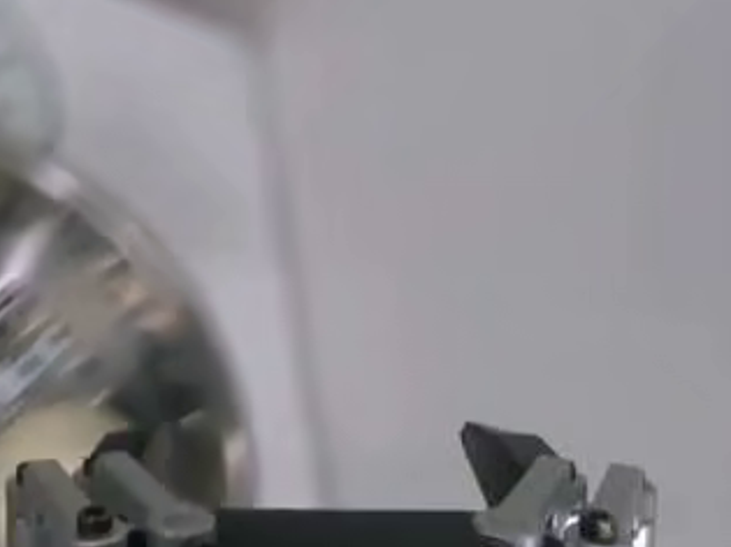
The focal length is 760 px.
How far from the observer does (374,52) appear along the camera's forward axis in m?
0.69

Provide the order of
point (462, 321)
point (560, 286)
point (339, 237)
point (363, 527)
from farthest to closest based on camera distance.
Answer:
point (339, 237), point (462, 321), point (560, 286), point (363, 527)

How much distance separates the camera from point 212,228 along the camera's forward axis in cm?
68.8

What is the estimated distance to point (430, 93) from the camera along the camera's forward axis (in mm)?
619

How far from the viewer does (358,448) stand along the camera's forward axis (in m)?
0.61

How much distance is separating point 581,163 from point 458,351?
0.503 ft

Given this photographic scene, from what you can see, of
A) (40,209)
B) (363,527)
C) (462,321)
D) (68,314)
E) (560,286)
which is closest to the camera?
(363,527)

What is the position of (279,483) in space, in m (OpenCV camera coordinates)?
(-0.069, 0.166, 0.600)

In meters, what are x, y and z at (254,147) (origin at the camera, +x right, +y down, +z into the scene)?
(-0.117, -0.131, 0.777)

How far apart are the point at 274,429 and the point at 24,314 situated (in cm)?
28.6

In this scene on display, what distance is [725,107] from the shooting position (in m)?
0.42

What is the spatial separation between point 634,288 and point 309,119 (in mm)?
405

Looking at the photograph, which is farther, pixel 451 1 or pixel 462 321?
pixel 451 1

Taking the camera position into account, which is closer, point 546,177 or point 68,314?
point 68,314

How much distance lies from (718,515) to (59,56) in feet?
2.04

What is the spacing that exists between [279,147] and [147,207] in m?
0.19

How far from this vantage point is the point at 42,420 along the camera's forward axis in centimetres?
32.6

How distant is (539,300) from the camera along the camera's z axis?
0.50 metres

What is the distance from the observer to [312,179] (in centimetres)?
73.4

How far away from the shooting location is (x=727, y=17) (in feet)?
1.42

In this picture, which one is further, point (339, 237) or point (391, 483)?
point (339, 237)

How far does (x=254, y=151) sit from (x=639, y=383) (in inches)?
18.35

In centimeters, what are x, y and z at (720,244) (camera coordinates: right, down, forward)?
(18.3, -1.5, 41.5)
